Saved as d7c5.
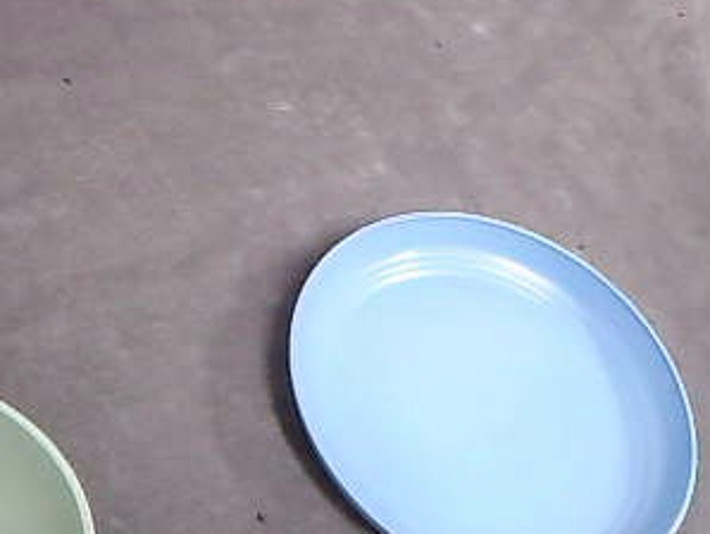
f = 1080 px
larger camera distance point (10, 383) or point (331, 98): point (331, 98)
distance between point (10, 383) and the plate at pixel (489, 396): 21 centimeters
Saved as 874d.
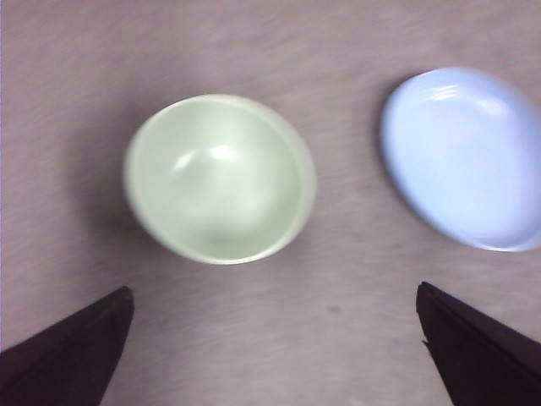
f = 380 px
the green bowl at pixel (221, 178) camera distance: 35 centimeters
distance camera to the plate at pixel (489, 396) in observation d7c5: 50 centimeters
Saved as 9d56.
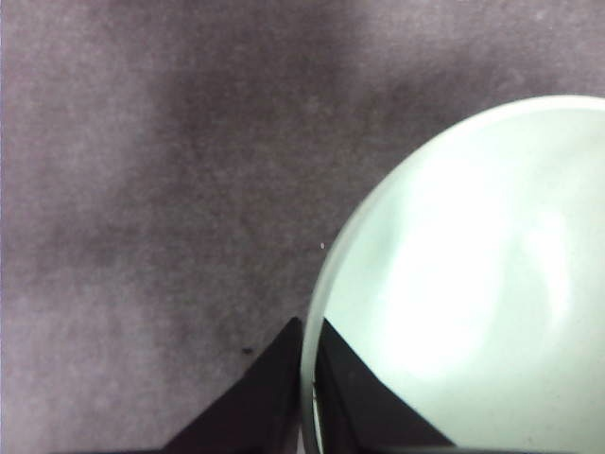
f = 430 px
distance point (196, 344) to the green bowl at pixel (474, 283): 11 centimeters
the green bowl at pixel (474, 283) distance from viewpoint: 16 centimeters
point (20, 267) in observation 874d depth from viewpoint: 30 centimeters
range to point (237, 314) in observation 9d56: 15 centimeters
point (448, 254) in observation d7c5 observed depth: 54 centimeters
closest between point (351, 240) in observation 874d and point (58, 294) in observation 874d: point (58, 294) in observation 874d
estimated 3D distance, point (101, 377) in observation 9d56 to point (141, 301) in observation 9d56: 3 centimeters
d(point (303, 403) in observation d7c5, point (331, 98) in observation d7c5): 21 centimeters
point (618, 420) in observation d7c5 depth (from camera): 51 centimeters
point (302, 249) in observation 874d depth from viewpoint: 35 centimeters
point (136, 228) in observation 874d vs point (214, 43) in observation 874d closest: point (136, 228) in observation 874d
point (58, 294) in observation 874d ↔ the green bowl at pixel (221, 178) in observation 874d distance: 16 centimeters
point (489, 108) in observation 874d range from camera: 44 centimeters
